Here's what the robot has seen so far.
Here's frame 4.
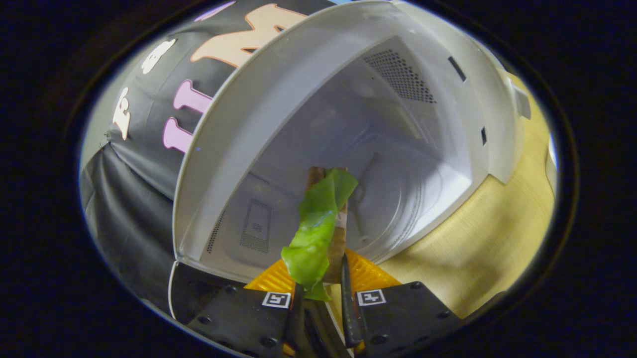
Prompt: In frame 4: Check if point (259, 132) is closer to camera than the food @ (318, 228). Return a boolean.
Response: true

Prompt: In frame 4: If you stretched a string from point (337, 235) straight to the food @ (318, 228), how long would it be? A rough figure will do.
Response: Straight line: 30 millimetres.

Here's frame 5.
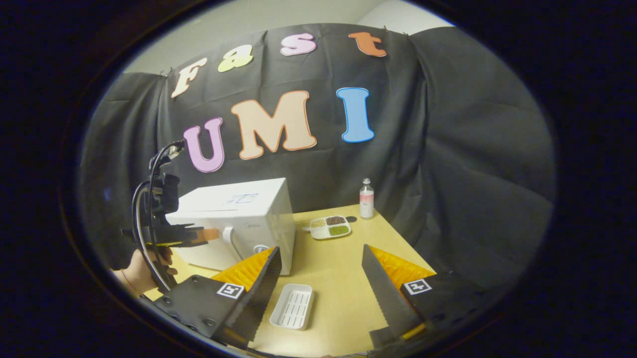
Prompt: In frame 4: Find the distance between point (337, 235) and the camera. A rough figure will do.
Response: It's about 123 millimetres away.

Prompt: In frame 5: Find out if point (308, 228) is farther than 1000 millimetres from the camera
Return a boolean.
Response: false

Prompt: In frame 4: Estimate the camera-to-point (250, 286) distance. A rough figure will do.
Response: Roughly 70 millimetres.

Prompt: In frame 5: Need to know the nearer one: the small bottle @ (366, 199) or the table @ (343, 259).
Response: The table is nearer the lens.

